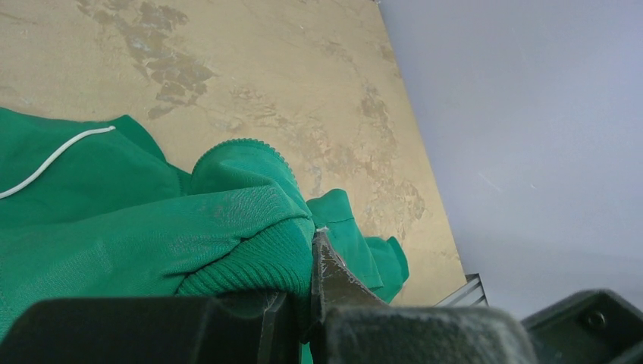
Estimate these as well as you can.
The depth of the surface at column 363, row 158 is 23.7 inches.
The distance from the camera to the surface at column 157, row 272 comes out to 3.8 inches.
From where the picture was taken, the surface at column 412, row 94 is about 31.0 inches away.
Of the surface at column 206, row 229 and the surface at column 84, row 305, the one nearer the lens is the surface at column 84, row 305.
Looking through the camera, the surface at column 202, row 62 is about 17.4 inches away.
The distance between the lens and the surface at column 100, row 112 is 13.6 inches.
